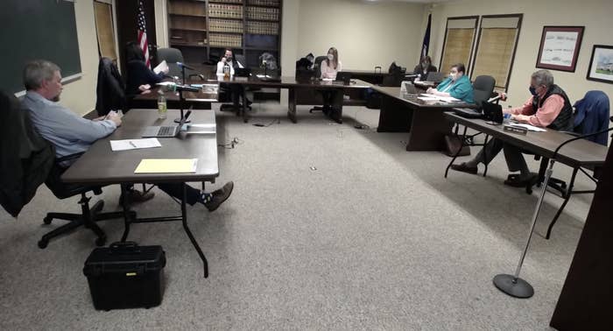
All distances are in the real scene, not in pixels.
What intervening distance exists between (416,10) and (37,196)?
28.2 ft

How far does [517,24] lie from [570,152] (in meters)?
4.61

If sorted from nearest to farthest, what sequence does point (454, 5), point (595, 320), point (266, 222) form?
1. point (595, 320)
2. point (266, 222)
3. point (454, 5)

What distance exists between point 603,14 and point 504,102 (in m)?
2.05

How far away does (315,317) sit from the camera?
191cm

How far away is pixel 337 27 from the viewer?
28.3ft

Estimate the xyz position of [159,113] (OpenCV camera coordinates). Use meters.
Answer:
(-1.19, -0.42, 3.04)

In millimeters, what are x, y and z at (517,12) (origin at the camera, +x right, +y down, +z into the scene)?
(3585, -2590, 6367)

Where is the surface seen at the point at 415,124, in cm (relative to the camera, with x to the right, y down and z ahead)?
(140, -52, 481)

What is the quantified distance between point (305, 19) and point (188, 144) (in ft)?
22.8

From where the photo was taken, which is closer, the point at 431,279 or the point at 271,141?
the point at 431,279

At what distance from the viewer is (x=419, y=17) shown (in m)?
9.08

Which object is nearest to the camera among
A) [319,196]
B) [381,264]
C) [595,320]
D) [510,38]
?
[595,320]

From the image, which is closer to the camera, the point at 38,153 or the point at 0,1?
the point at 38,153

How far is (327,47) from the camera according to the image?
8.73 meters

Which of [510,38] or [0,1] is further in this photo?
[510,38]

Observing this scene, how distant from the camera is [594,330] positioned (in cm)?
171

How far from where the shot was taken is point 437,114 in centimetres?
478

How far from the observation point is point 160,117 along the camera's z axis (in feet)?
9.83

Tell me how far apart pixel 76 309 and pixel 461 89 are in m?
4.64

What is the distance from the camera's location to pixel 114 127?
8.11 ft

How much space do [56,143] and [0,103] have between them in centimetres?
43

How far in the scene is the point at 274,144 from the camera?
490cm
